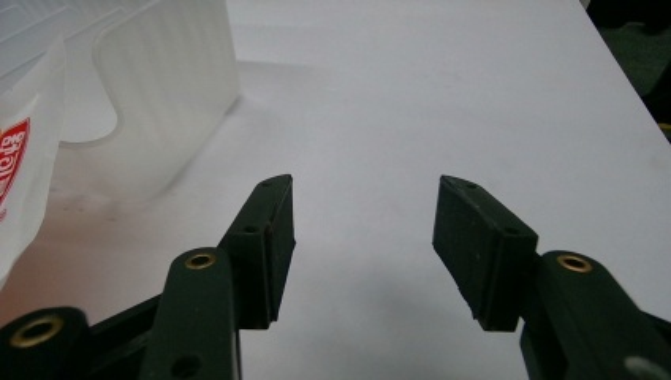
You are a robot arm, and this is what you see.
Query: what is distance of the spot at pixel (592,244) to the camera
1) 108 millimeters
2) 163 millimeters
3) 47 millimeters
4) 71 millimeters
Result: 2
Query: Estimate the distance between the camera and the spot at pixel (29,296).
1) 74 millimeters
2) 111 millimeters
3) 49 millimeters
4) 166 millimeters
Result: 4
Query: How far away from the viewer does the spot at pixel (211,236) sit?
1) 182 millimeters
2) 341 millimeters
Result: 1
Query: What is the depth value of the spot at pixel (181,117)?
1) 102 millimeters
2) 199 millimeters
Result: 2
Query: Camera-to-spot at pixel (561,209) range?
1) 306 millimeters
2) 103 millimeters
3) 177 millimeters
4) 526 millimeters
Result: 3
Query: How distant is the spot at pixel (125,154) from the spot at pixel (181,117)?
1) 63 millimeters
2) 27 millimeters
3) 41 millimeters
4) 18 millimeters
Result: 3
Query: Is the spot at pixel (125,154) at less than 78 millimeters from the camera?
1) No
2) Yes
Result: 1
